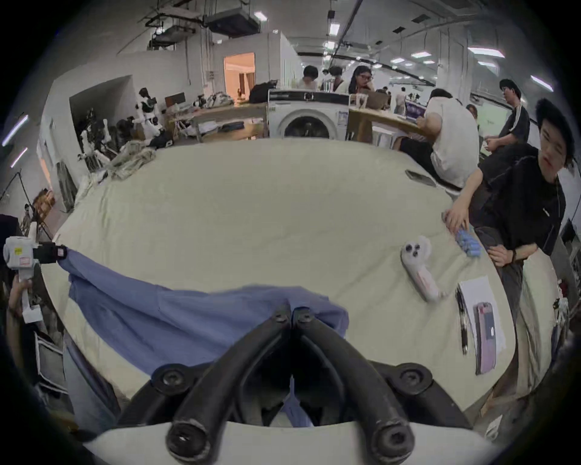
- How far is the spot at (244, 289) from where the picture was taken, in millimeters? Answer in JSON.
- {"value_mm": 261}
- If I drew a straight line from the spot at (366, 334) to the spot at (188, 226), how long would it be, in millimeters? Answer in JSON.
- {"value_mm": 419}
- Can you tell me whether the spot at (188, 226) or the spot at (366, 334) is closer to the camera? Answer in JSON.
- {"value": "spot at (366, 334)"}
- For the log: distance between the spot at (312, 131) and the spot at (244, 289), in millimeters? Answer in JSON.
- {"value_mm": 1269}
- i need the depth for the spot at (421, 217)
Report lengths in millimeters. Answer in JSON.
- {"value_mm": 399}
